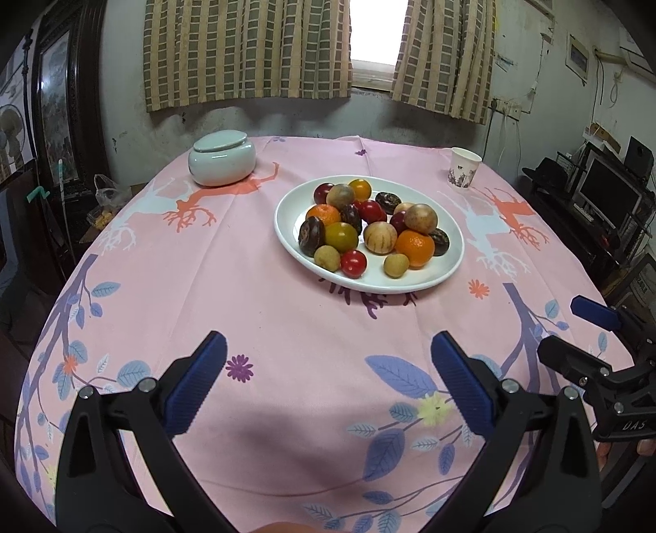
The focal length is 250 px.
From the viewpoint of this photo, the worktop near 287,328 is 23.5 cm away.
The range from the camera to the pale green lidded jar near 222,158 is 39.5 cm.
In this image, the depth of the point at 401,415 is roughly 17.6 cm.
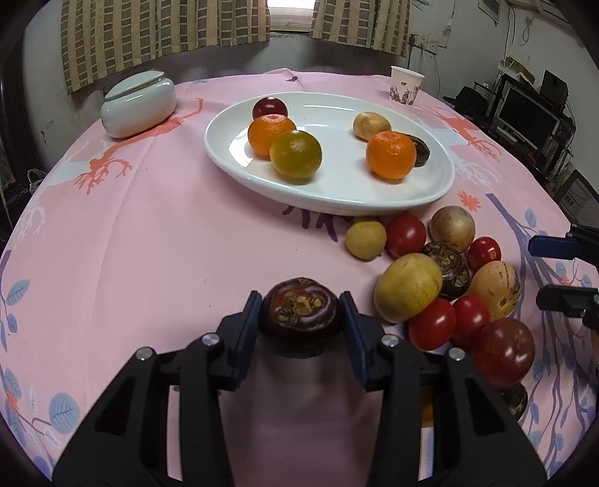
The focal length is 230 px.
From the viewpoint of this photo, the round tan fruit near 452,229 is 14.4 cm away.
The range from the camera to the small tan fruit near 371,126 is 22.9 cm.
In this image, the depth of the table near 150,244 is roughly 14.1 cm.
